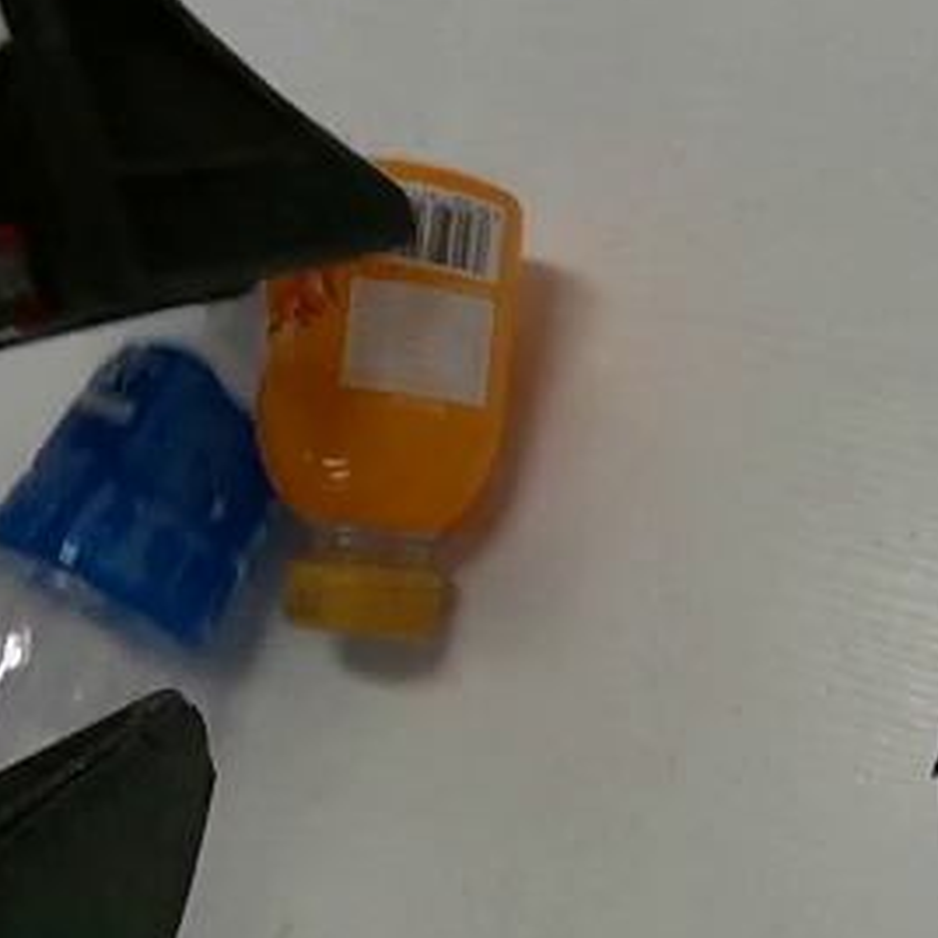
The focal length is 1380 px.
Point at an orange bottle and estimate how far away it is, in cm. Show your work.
Position in the image: (386, 348)
Edge pixels: (352, 635), (409, 163)
Span in the image = √((409 - 352)² + (635 - 163)²) = 475 px
Physical span ≈ 11.8 cm
Depth = focal length · physical span / span in the image = 1380 · 11.8 / 475 = 34.3 cm
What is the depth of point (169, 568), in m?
0.368
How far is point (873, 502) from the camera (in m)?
0.328
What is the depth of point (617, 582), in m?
0.353
